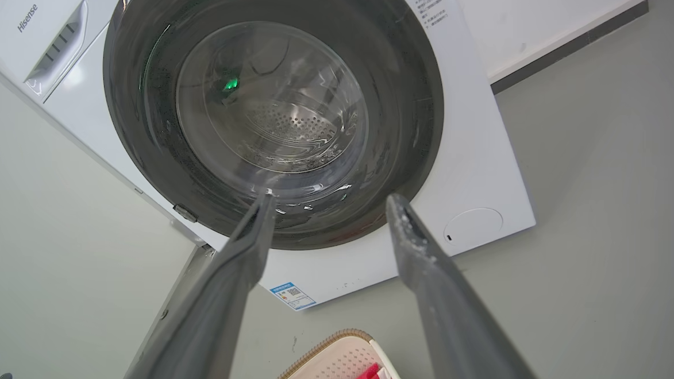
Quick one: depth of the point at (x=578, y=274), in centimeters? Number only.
49.8

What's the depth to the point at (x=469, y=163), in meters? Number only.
0.482

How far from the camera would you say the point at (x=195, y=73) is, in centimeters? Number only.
39.4

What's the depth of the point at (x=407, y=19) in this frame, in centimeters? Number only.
30.7

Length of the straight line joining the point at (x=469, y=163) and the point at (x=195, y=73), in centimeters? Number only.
45.4

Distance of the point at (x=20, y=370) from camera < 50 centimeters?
no

